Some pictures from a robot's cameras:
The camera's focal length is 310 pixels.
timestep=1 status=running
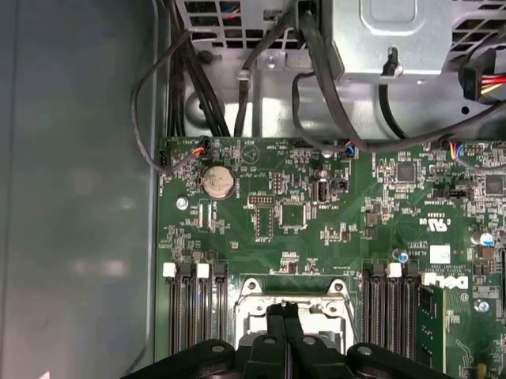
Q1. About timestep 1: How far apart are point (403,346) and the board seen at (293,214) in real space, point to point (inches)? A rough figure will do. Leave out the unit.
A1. 4

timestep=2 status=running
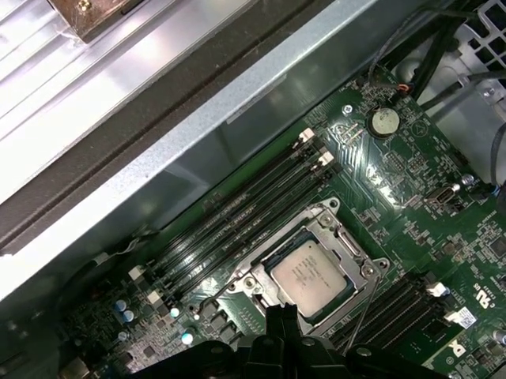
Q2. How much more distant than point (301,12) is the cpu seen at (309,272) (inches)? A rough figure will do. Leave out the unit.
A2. 5

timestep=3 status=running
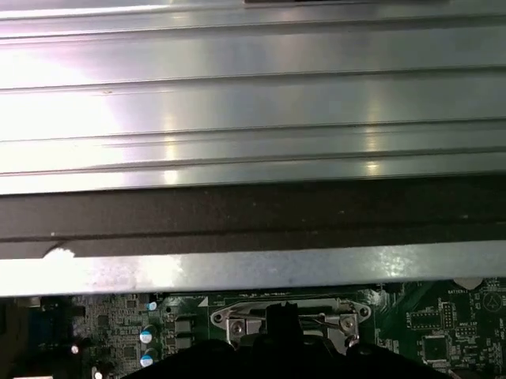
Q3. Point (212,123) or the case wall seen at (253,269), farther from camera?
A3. point (212,123)

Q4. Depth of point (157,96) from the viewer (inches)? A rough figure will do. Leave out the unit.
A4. 9

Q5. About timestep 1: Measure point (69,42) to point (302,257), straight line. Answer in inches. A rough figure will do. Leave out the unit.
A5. 6

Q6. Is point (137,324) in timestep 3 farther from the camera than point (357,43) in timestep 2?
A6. Yes

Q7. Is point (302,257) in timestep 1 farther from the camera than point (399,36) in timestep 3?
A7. No

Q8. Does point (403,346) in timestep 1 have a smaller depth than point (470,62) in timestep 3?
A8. Yes

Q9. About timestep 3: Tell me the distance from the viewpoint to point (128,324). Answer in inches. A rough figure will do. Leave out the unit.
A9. 8

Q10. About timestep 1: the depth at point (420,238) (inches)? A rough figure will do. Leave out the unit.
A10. 8

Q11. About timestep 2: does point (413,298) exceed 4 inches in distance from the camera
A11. Yes

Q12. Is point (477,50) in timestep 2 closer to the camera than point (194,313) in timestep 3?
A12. No

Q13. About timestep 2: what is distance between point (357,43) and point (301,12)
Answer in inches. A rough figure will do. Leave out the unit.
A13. 4

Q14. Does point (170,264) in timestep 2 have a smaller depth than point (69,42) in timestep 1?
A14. No

